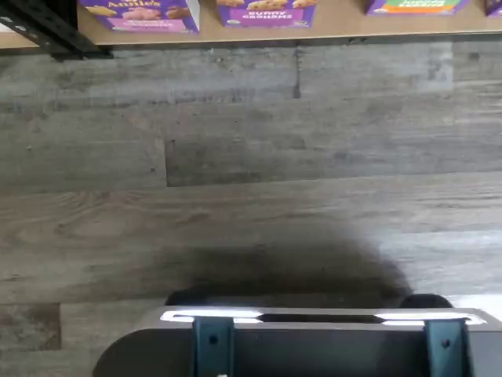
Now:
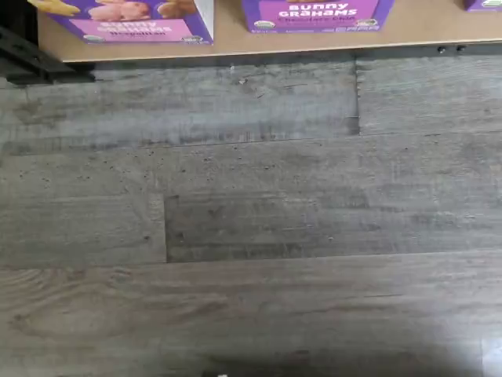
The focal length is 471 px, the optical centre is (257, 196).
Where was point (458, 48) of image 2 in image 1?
[362, 40]
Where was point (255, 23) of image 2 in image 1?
[227, 21]
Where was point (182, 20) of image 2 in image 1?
[180, 20]
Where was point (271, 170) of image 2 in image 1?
[239, 123]
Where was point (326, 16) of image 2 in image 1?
[273, 19]
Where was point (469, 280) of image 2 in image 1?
[370, 196]
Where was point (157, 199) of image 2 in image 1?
[159, 142]
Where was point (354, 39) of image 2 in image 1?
[293, 33]
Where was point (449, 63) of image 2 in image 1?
[360, 49]
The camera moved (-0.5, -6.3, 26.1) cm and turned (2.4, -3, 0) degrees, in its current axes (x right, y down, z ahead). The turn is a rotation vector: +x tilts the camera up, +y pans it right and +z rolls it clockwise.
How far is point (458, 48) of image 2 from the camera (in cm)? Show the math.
Same point in image 1: (362, 40)
Lens distortion: small
With the camera's turn undone = (362, 40) rotated by (-2.4, 3, 0) degrees = (387, 60)
Disparity in x = 387 - 458 = -71 px
Pixels from centre = 387 - 257 = 130 px
Depth = (focal length · move right - pixels from centre · move ahead) / disparity = (471 · (-0.5) - 130 · 26.1) / (-71) = (-235.5 - 3393) / (-71) = -3628.5 / (-71) = 51.1 cm
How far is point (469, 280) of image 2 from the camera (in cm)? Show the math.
Same point in image 1: (370, 196)
Lens distortion: small
With the camera's turn undone = (370, 196) rotated by (-2.4, 3, 0) degrees = (397, 216)
Disparity in x = 397 - 469 = -72 px
Pixels from centre = 397 - 257 = 140 px
Depth = (focal length · move right - pixels from centre · move ahead) / disparity = (471 · (-0.5) - 140 · 26.1) / (-72) = (-235.5 - 3654) / (-72) = -3889.5 / (-72) = 54.0 cm
